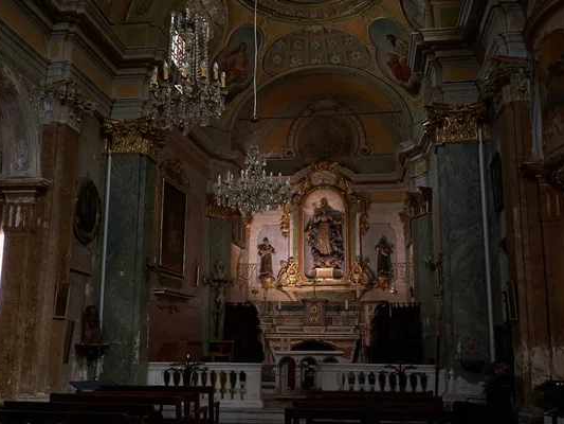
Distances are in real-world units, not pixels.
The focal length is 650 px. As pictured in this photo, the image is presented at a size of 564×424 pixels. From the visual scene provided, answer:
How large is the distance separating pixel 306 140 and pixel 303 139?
110mm

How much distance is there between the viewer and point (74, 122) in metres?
10.5

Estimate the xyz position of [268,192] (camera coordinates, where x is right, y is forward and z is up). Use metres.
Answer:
(-0.26, 12.43, 0.37)

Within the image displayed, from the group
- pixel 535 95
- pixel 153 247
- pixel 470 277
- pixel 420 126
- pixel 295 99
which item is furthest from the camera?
pixel 295 99

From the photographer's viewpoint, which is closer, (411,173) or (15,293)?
(15,293)

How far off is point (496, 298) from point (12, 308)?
7.48 m

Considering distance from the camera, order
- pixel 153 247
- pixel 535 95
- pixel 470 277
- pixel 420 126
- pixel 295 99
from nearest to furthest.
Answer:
pixel 535 95, pixel 470 277, pixel 153 247, pixel 420 126, pixel 295 99

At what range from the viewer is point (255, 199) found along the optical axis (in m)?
12.4

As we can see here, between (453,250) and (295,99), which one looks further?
(295,99)

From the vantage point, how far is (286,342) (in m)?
17.0

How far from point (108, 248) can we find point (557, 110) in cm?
837

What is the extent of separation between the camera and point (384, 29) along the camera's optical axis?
16.5 metres

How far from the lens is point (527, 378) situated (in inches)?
335

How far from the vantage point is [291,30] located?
1724cm

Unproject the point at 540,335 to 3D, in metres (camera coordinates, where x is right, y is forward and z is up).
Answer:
(3.33, 8.45, -1.59)

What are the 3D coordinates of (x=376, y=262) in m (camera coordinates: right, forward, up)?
(2.86, 19.80, -1.53)

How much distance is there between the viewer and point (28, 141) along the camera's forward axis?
9930 millimetres

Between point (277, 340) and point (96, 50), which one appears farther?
point (277, 340)

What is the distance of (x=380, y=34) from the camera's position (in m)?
16.7

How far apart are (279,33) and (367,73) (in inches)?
108

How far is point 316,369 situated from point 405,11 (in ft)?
27.8

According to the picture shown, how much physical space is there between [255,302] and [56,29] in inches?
416

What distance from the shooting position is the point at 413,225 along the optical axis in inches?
684
